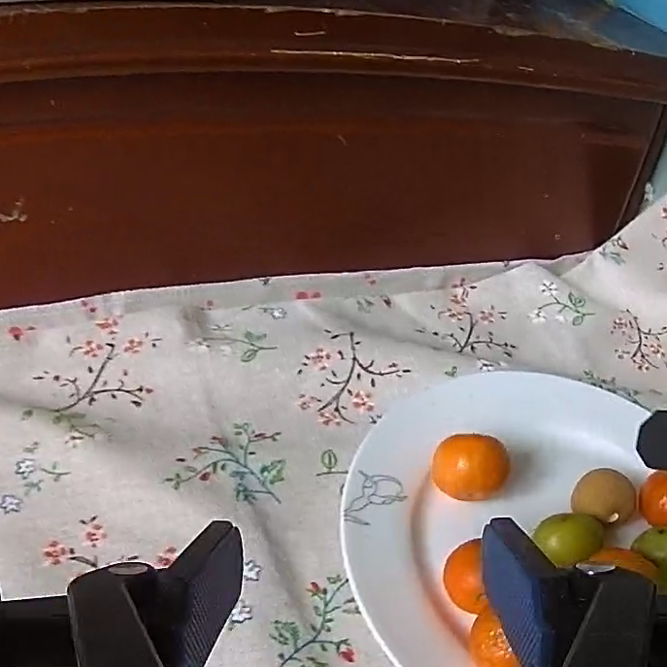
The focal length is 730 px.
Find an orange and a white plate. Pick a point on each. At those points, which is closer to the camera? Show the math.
Orange: pixel (469, 466), depth ≈ 29.8 cm
White plate: pixel (545, 406), depth ≈ 35.3 cm
Depths: 29.8 < 35.3
Closer: orange
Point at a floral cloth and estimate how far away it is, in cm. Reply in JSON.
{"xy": [74, 430], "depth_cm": 29.0}
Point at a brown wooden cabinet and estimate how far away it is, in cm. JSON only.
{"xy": [268, 149], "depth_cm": 32.6}
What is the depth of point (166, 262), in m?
0.349
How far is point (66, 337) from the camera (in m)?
0.330
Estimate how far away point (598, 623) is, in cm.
8.6
